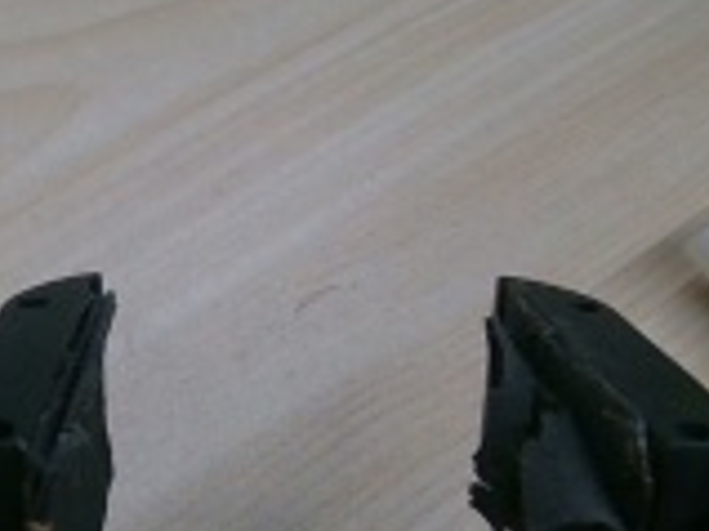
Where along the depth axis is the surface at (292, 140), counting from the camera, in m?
approx. 0.179m

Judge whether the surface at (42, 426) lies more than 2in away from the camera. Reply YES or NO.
YES

